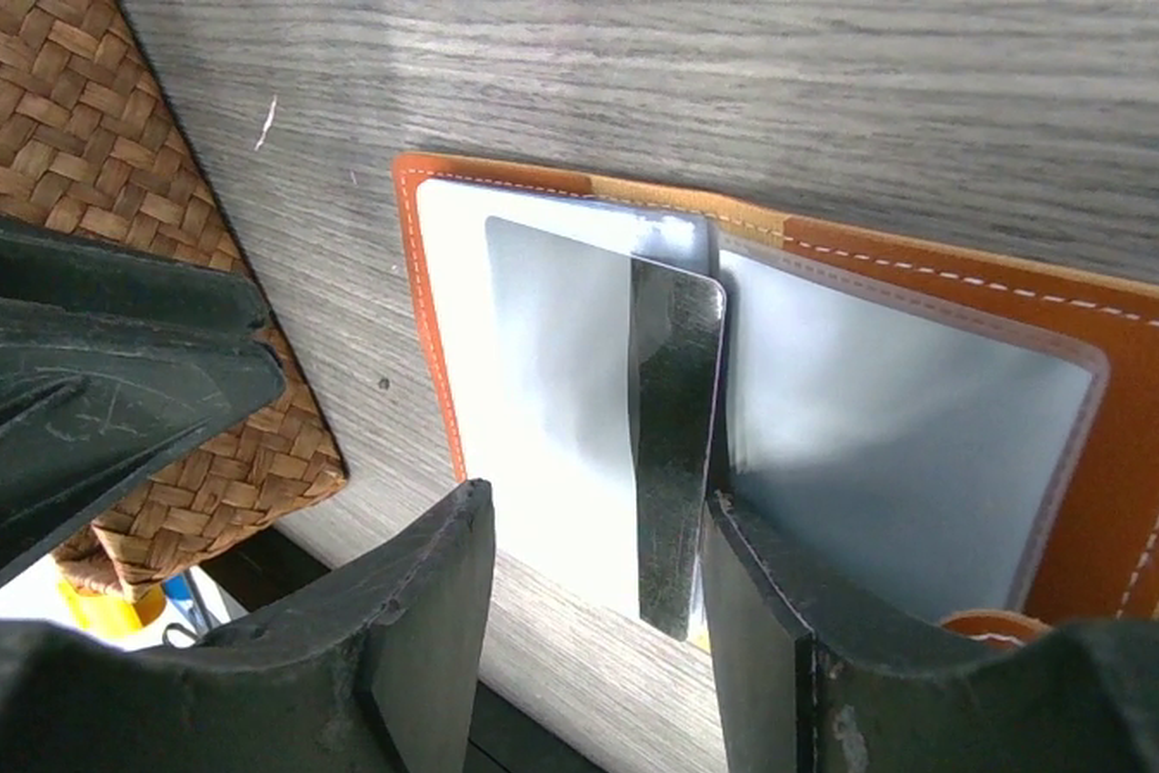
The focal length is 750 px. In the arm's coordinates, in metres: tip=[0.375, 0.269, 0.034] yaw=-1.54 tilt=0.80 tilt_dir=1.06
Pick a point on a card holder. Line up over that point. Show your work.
Card holder: pixel (985, 406)
Where the gripper would land: (628, 480)
Offset right in the picture ≈ 0.062 m
Offset up in the picture ≈ 0.039 m
Picture right, in the arm's axes = (cos(yaw), sin(yaw)) = (cos(-1.54), sin(-1.54)) = (0.031, -1.000)
Picture up, in the arm's axes = (-sin(yaw), cos(yaw)) = (1.000, 0.031)
Move = offset right · picture right + offset up · picture up = 0.062 · (0.031, -1.000) + 0.039 · (1.000, 0.031) = (0.041, -0.061) m
Target = tip + move = (0.375, 0.269) + (0.041, -0.061) = (0.416, 0.208) m
Distance to move = √(0.041² + (-0.061)²) = 0.073 m
Lined up to begin with (within 0.02 m)? 0.073 ≥ 0.02, so no
